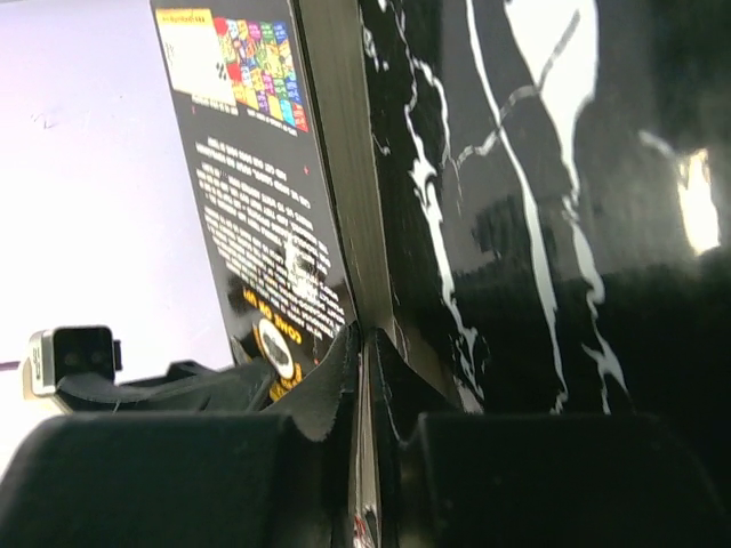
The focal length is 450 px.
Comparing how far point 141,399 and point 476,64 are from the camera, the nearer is point 476,64.
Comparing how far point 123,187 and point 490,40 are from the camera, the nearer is point 490,40.
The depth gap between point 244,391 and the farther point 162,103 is 51.9 cm.
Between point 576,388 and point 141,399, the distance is 20.6 cm.
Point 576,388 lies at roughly 6.7 cm from the camera.
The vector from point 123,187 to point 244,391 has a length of 64.8 cm.
